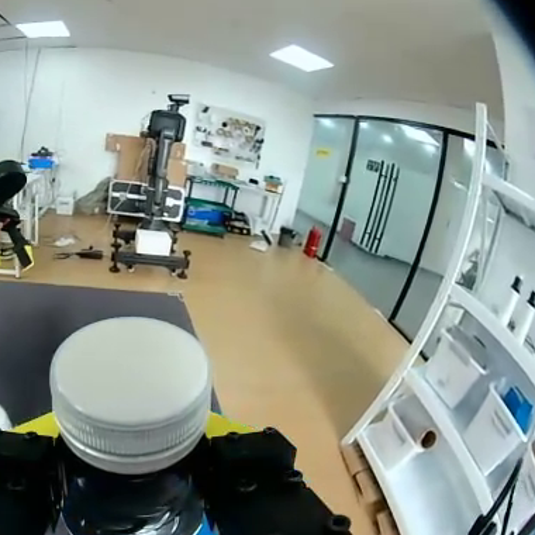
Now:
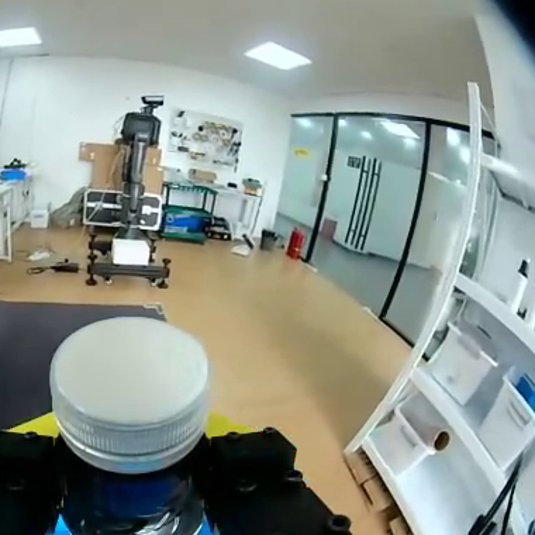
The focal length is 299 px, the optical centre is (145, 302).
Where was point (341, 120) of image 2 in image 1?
[362, 123]
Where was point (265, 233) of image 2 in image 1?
[283, 229]
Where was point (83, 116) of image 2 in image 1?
[110, 108]
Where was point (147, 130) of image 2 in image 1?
[172, 127]
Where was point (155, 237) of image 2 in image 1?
[177, 228]
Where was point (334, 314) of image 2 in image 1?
[344, 313]
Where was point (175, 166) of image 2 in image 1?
[198, 160]
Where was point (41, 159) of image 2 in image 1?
[68, 148]
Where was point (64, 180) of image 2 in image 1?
[89, 169]
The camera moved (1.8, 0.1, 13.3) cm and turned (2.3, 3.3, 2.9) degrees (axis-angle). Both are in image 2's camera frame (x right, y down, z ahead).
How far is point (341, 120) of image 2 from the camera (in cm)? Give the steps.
Same point in image 1: (362, 123)
Lens distortion: too large to triangulate
Depth by eye ≈ 272.2 cm
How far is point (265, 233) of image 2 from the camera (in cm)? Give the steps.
Same point in image 1: (283, 229)
Lens distortion: too large to triangulate
Depth by eye ≈ 397.7 cm
